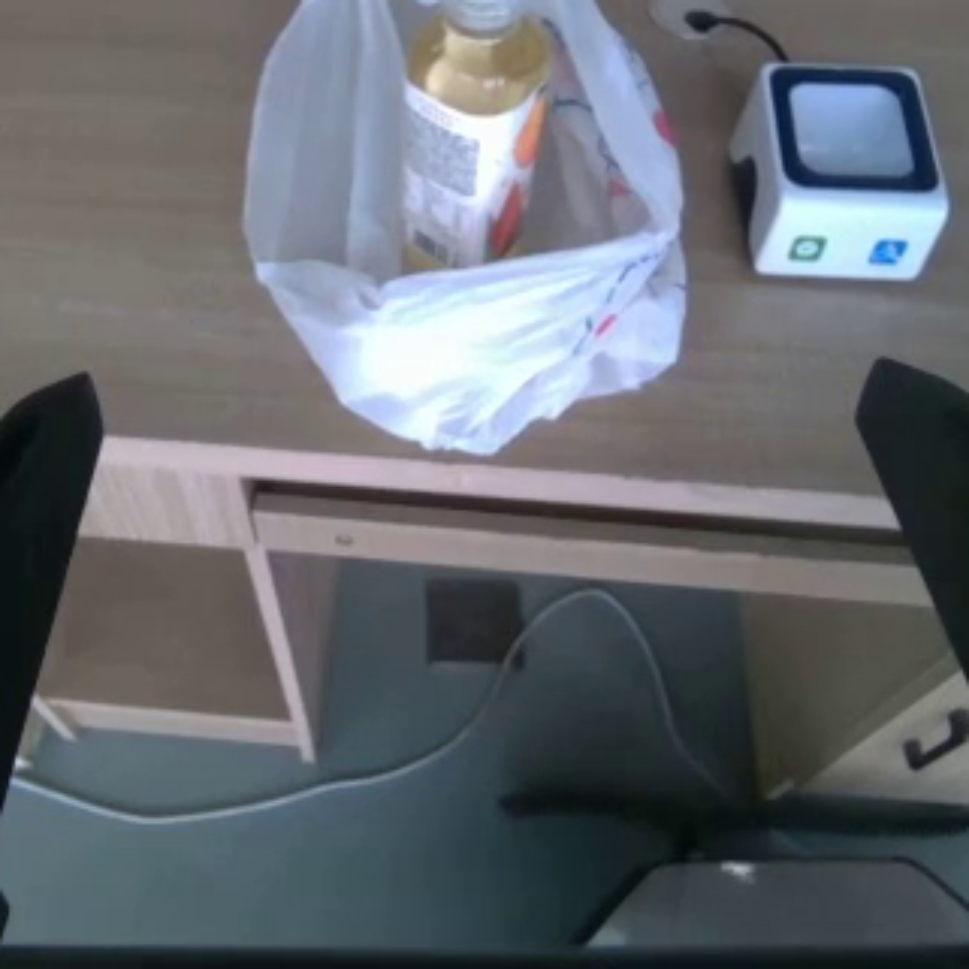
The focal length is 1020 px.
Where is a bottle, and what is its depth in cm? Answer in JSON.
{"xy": [481, 49], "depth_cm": 43.6}
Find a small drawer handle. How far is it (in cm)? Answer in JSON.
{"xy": [922, 756], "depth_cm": 79.6}
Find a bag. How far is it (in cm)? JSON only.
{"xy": [460, 354], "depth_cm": 43.8}
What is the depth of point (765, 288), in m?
0.551
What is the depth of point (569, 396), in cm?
45.8
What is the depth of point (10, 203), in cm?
58.4
